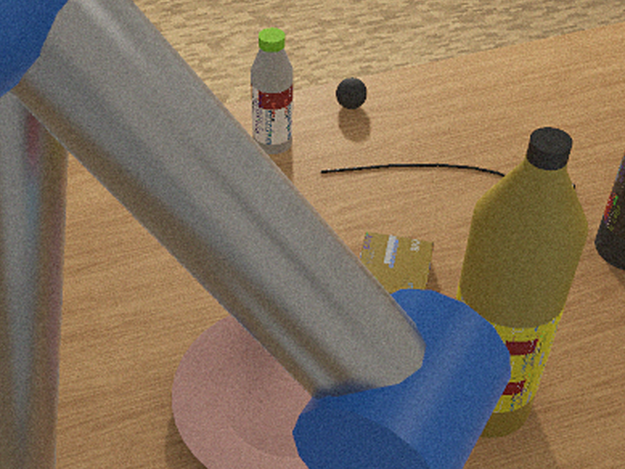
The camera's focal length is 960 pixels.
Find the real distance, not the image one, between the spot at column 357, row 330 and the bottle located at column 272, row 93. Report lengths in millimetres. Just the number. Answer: 766
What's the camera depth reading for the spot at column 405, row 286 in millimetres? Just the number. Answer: 980
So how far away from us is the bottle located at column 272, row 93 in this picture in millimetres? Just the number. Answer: 1111
